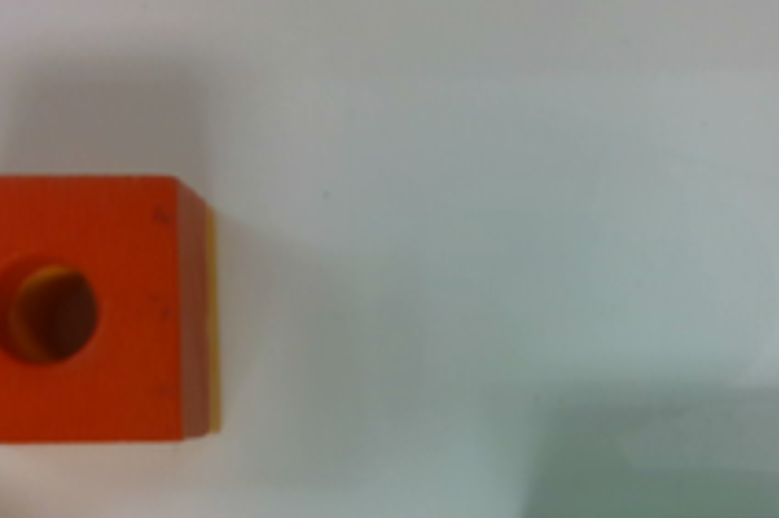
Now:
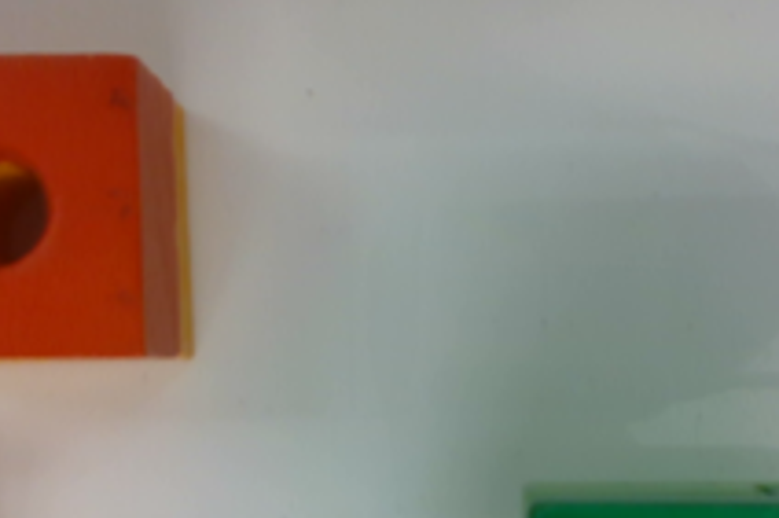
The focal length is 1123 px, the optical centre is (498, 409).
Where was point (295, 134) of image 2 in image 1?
[314, 231]
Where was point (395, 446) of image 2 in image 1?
[402, 513]
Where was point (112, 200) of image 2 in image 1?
[153, 303]
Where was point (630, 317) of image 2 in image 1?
[616, 396]
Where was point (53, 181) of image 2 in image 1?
[101, 287]
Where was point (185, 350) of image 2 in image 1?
[214, 426]
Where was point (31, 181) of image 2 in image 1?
[79, 280]
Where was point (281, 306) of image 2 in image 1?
[300, 386]
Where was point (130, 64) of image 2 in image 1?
[171, 184]
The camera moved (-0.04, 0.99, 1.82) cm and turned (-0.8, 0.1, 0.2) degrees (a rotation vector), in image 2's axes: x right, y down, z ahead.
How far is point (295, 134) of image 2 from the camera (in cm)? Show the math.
In image 1: (314, 231)
Lens distortion: small
Corrected for the turn = (314, 231) rotated by (0.8, -0.1, -0.2) degrees = (311, 215)
Parallax in y = 215 - 134 = 81 px
Pixels from centre = 215 - 409 = -194 px
Depth = (focal length * move down - pixels from centre * move ahead) / parallax = (1123 * 0.99 - (-194) * 1.82) / 81 = (1111.77 - (-353.08)) / 81 = 1464.85 / 81 = 18.1 cm
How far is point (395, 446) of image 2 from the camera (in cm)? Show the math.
In image 1: (402, 513)
Lens distortion: small
Corrected for the turn = (402, 513) rotated by (0.8, -0.1, -0.2) degrees = (400, 498)
Parallax in y = 498 - 446 = 52 px
Pixels from centre = 498 - 409 = 89 px
Depth = (focal length * move down - pixels from centre * move ahead) / parallax = (1123 * 0.99 - 89 * 1.82) / 52 = (1111.77 - 161.98) / 52 = 949.79 / 52 = 18.3 cm
